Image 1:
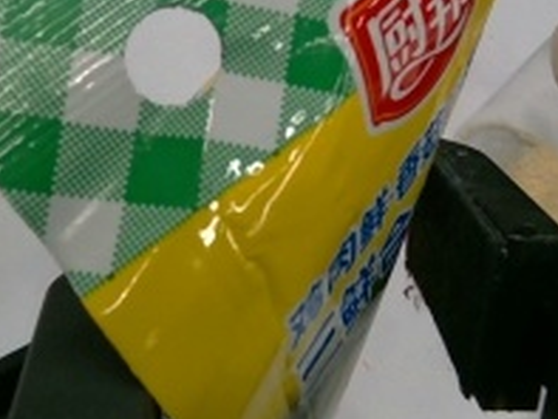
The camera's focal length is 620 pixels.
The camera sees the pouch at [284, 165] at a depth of 6.2 cm.
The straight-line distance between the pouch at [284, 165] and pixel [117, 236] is 1.8 cm.
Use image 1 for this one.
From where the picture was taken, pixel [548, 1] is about 41.4 cm away.
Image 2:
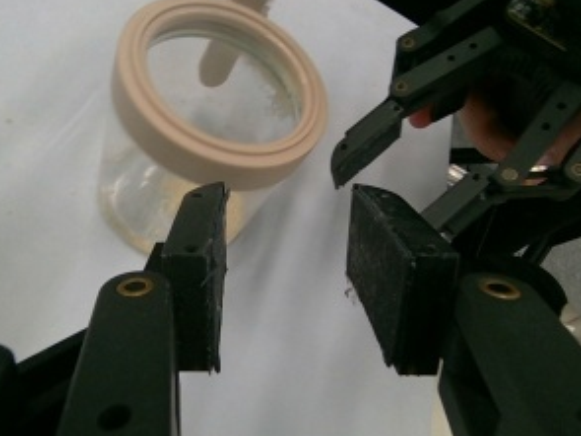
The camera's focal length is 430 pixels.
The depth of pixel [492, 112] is 22.3 cm.
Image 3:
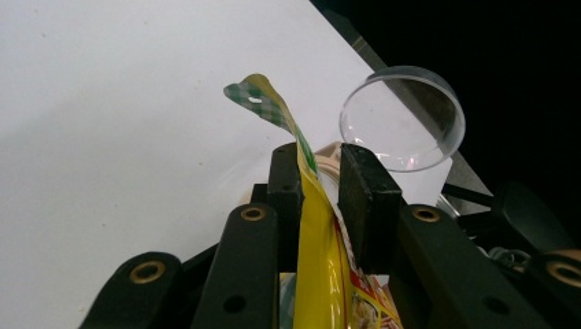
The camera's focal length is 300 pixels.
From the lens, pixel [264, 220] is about 7.1 cm away.
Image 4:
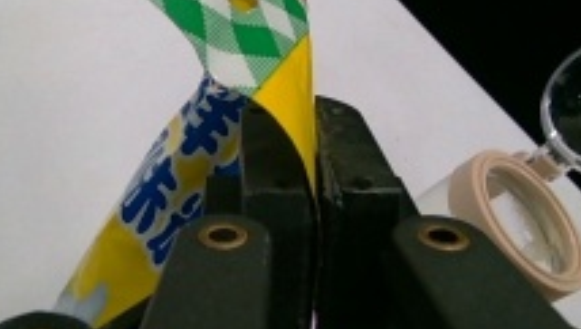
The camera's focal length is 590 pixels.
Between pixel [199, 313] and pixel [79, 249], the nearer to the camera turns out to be pixel [199, 313].
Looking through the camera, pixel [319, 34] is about 47.0 cm away.
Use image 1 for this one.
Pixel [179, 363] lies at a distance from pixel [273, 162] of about 2.3 cm.
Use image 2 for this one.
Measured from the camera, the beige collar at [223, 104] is 26.9 cm away.
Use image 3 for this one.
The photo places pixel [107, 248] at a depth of 22.4 cm.
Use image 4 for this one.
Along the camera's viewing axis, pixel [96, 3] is 34.2 cm out.
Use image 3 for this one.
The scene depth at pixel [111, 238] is 22.7 cm.
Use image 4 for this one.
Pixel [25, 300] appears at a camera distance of 22.9 cm.
